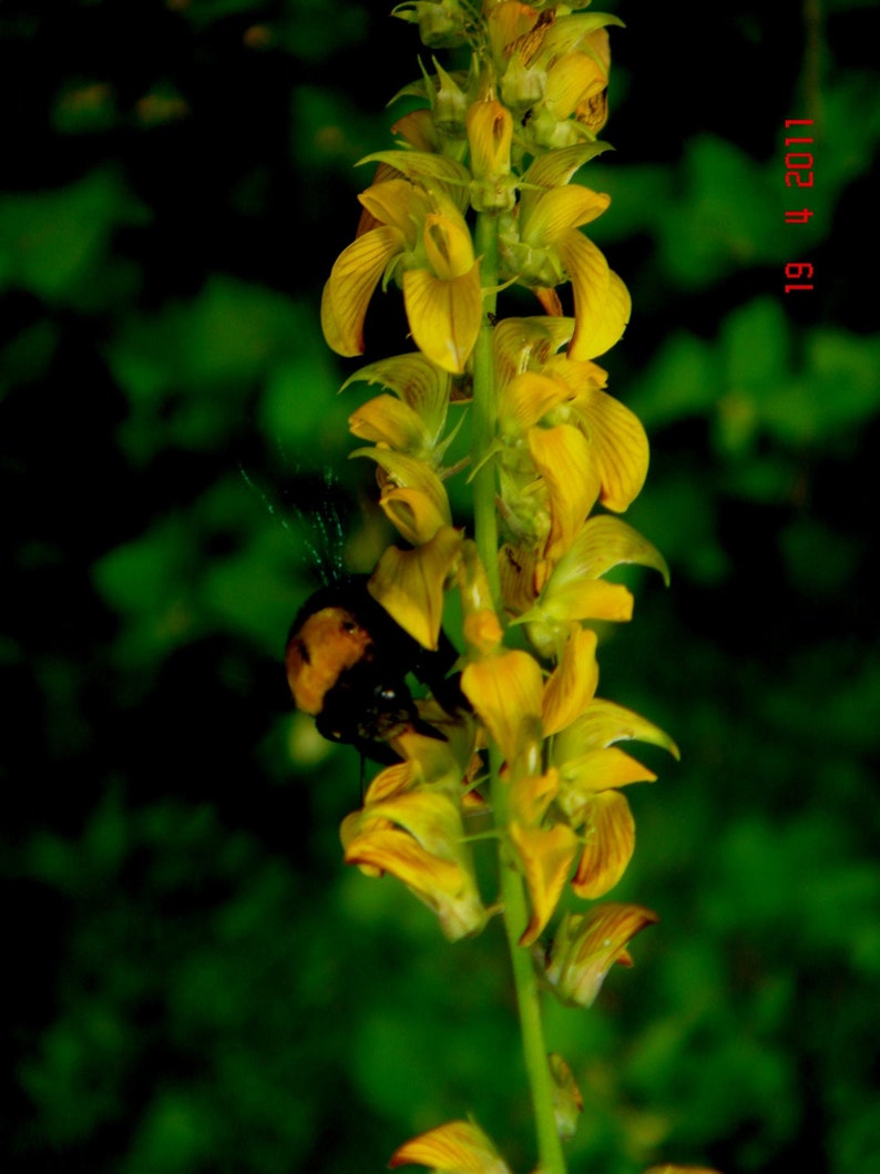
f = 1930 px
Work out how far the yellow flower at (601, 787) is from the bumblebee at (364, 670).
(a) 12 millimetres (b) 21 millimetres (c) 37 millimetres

(c) 37 millimetres

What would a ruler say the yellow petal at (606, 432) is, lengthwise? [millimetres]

18 millimetres

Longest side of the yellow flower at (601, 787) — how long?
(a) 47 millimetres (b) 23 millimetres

(b) 23 millimetres

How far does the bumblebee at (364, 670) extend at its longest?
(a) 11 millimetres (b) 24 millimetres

(b) 24 millimetres

